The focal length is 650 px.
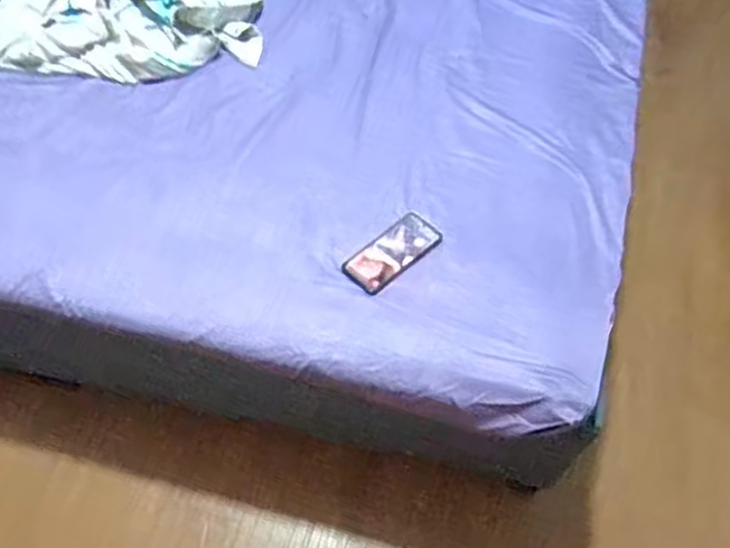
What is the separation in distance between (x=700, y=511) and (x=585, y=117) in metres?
0.837

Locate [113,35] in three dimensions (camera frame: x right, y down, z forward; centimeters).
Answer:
(-51.5, -47.1, 139.5)

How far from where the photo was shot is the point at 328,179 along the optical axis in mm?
1223

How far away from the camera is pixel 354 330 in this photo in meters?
1.034

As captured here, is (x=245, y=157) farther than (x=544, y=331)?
Yes

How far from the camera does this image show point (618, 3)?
59.84 inches

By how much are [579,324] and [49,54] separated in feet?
3.826

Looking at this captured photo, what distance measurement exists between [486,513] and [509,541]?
2.80 inches

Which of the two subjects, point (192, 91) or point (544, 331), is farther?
point (192, 91)

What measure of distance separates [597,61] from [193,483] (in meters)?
1.216

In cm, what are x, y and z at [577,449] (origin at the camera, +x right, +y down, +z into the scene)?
(41.9, 35.4, 126.2)

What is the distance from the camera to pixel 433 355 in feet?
3.299

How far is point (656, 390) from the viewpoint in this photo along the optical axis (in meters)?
1.452

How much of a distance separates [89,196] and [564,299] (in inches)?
33.19

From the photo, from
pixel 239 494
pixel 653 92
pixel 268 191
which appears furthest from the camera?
pixel 653 92

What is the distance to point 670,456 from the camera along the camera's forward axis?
1392 millimetres

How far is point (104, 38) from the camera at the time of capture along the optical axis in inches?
54.79

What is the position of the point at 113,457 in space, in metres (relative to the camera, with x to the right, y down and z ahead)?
(-0.547, 0.402, 1.342)

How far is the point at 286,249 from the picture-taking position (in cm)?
112.3

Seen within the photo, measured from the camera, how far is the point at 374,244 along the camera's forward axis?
3.683ft

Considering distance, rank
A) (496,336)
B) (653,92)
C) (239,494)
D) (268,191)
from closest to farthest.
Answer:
1. (496,336)
2. (268,191)
3. (239,494)
4. (653,92)

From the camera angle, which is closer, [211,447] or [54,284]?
[54,284]

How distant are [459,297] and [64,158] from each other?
0.790 meters
